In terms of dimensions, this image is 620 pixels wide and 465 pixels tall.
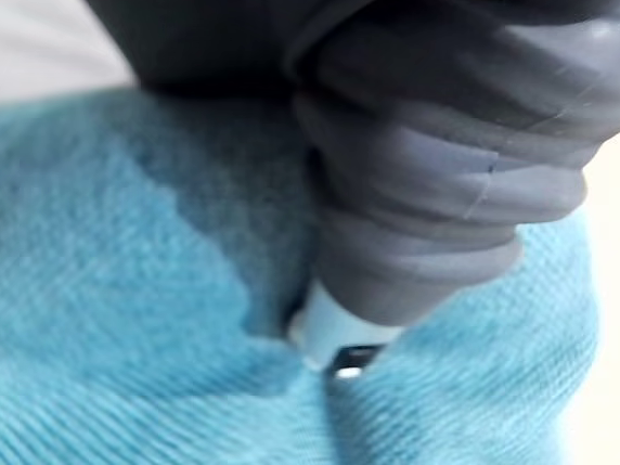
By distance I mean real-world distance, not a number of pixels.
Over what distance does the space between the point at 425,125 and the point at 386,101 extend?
0.034 feet

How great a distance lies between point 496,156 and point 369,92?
0.109ft

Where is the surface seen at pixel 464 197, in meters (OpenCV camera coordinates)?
(0.036, -0.008, 0.081)

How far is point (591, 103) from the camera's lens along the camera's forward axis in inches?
2.82

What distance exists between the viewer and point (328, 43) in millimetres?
86

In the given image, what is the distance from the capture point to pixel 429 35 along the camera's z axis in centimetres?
7.2

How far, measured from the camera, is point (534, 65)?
0.222 ft

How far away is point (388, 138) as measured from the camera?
7.9cm

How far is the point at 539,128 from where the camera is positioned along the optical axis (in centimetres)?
7.6

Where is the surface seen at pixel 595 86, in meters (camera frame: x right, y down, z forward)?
(0.055, -0.028, 0.069)

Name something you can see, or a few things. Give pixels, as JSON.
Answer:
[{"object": "ribbed blue cloth", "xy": [113, 304]}]

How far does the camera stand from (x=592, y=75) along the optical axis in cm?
6.8

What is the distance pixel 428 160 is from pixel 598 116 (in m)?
0.035

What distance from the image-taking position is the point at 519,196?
8.2cm
